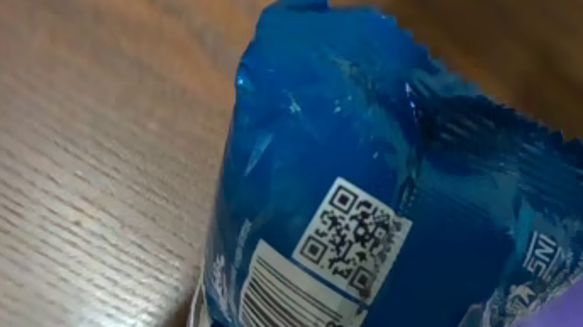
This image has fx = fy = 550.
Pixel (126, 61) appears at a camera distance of 172 millimeters.
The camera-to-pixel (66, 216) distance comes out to 177 millimeters.
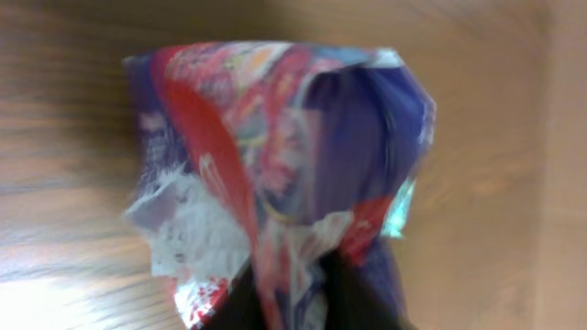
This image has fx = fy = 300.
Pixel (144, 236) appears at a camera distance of 154 millimeters.
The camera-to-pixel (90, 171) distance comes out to 141 millimeters.
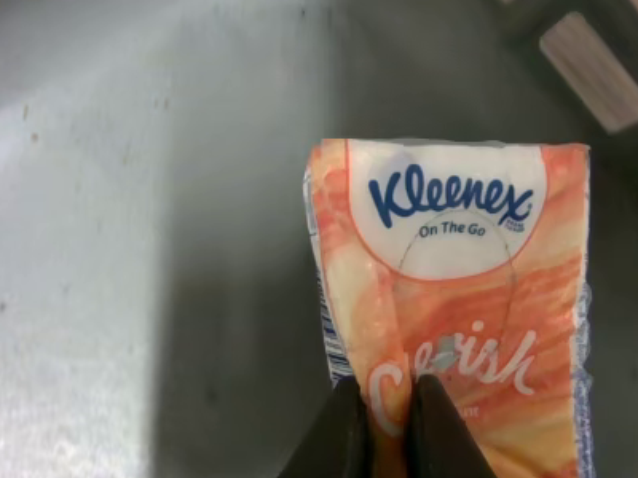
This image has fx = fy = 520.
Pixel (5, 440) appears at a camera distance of 102 millimeters.
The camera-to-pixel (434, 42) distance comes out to 112 millimeters.
